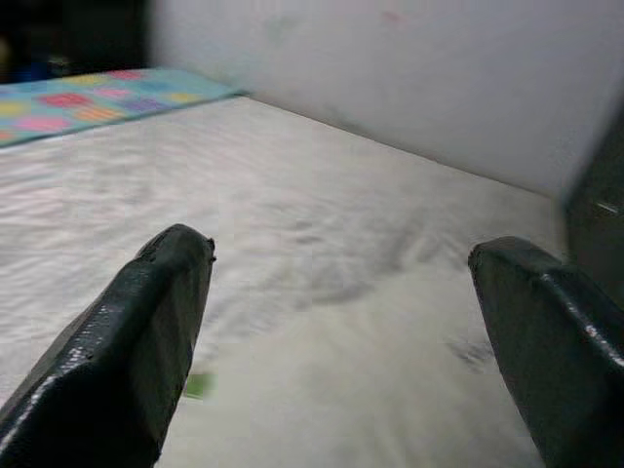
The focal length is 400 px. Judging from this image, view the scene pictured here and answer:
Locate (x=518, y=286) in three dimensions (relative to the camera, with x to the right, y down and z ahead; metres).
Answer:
(0.042, 0.011, 0.081)

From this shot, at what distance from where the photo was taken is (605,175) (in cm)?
82.1

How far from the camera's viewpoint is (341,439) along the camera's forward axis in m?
0.31

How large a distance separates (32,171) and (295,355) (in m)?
0.81

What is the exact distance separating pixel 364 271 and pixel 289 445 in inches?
18.39

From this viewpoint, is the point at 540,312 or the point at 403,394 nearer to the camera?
the point at 540,312

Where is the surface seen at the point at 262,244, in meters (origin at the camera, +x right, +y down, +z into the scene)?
(-0.096, 0.027, 0.769)

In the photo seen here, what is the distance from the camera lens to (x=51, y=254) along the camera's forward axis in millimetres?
656

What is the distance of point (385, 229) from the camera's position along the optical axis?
88.3 cm

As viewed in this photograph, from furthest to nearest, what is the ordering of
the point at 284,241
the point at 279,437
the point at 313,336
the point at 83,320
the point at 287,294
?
1. the point at 284,241
2. the point at 287,294
3. the point at 313,336
4. the point at 279,437
5. the point at 83,320

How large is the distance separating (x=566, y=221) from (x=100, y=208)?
104.8 cm

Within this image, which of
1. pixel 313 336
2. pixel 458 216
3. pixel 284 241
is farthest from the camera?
pixel 458 216

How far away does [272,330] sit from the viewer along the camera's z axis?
1.454 feet

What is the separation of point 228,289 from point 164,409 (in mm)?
592

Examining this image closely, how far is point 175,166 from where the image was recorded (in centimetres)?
98.4

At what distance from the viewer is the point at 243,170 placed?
40.08 inches

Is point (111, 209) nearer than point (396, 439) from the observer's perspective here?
No

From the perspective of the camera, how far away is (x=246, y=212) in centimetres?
85.4

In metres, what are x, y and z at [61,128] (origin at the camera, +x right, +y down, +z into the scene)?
(-0.676, -0.274, 1.075)

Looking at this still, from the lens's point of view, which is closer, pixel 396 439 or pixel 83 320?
pixel 83 320

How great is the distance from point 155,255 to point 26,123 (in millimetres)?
1268

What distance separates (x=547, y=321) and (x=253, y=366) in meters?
0.34

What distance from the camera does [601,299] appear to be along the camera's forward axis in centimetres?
6.8
